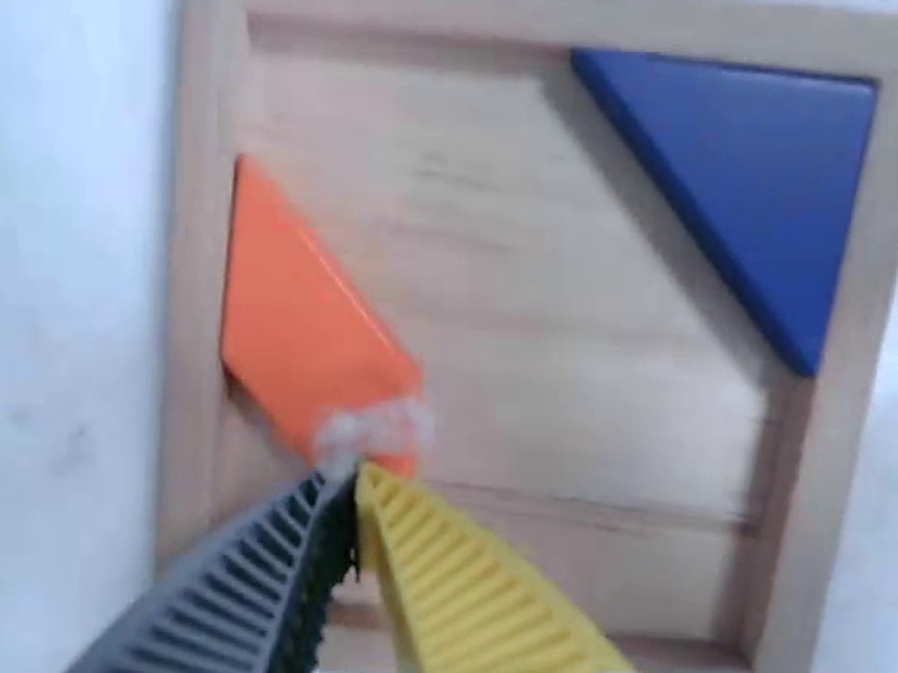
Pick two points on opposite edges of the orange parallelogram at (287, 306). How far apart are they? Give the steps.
Real span ≈ 2.6 cm
Edge pixels: (221, 357), (339, 267)
Span in the image = √((339 - 221)² + (357 - 267)²) = 148 px
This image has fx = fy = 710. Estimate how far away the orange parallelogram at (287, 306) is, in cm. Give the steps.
Depth = focal length × real span / span in the image = 710 × 2.6 / 148 = 12.5 cm
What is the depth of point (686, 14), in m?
0.12
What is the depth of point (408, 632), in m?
0.09
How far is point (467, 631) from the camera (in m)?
0.09
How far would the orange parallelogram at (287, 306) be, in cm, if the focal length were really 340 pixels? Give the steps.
Depth = focal length × real span / span in the image = 340 × 2.6 / 148 = 6.0 cm
